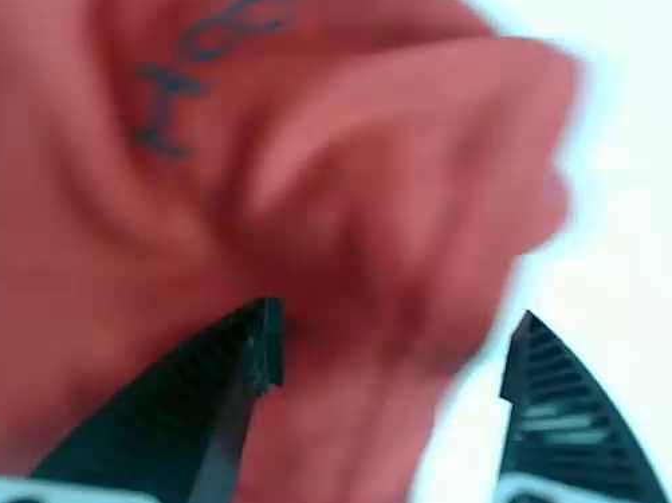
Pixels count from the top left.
camera-nearest of the point at (x=502, y=7) and the point at (x=613, y=419): point at (x=613, y=419)
more remote of the point at (x=533, y=470) and the point at (x=450, y=435): point at (x=450, y=435)
distance from camera to the point at (x=573, y=259) (mm): 244
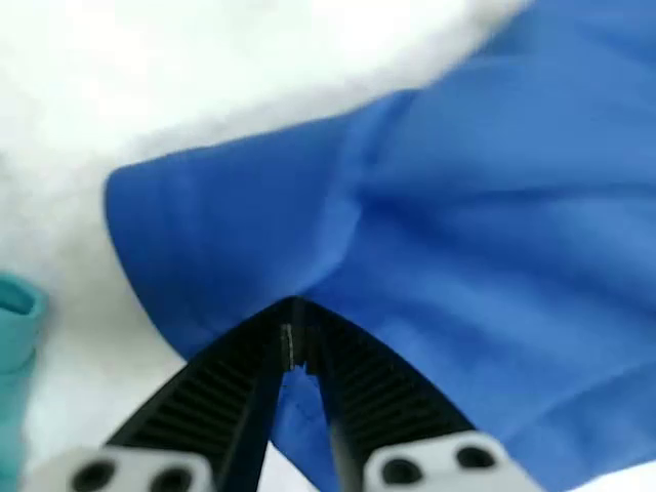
more remote of the point at (x=564, y=138) and the point at (x=90, y=388): point at (x=90, y=388)
distance from camera to the point at (x=218, y=121) (mm): 102
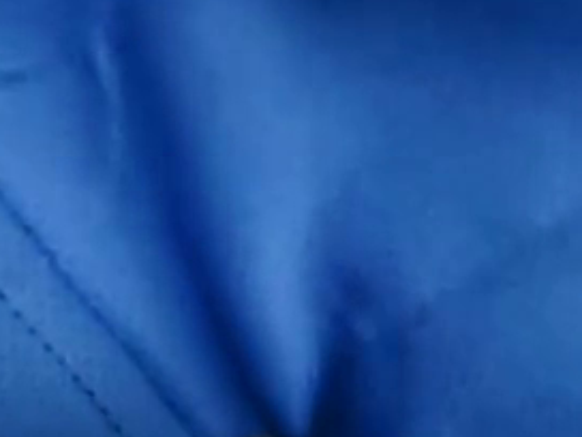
distance from camera to the point at (x=302, y=9) (mm): 119
